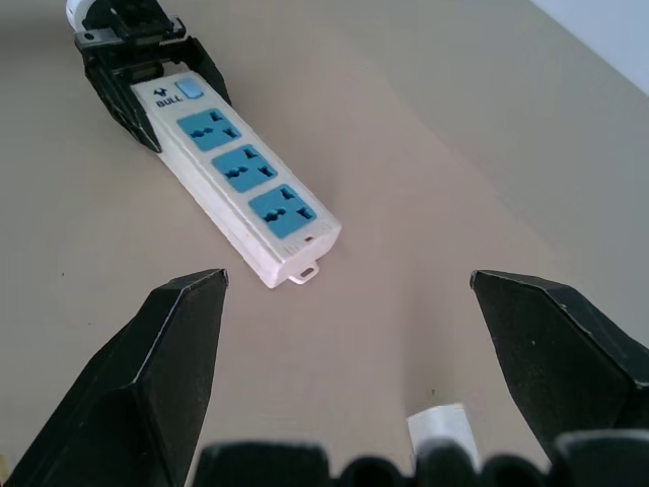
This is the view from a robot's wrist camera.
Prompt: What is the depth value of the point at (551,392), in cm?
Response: The camera is 7.2 centimeters from the point at (551,392).

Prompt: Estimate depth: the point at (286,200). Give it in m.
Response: Estimated at 0.258 meters.

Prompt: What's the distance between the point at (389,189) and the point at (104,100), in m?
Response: I'd say 0.224 meters.

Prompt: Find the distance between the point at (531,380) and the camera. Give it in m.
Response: Looks like 0.078 meters.

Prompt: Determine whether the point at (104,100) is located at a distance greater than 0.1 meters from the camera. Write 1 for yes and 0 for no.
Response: 1

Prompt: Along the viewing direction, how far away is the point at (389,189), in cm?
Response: I'd say 34.0 centimeters.

